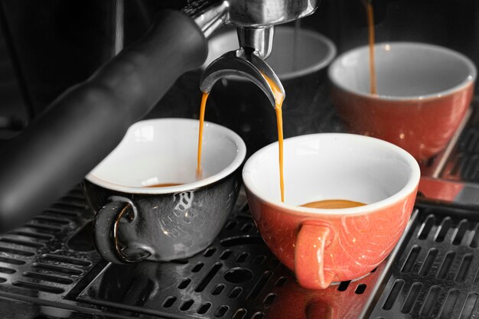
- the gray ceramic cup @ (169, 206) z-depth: 60.9 centimeters.
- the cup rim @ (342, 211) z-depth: 56.4 centimeters.
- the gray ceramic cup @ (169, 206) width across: 10.0 centimeters.
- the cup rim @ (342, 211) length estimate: 9.3 centimeters.
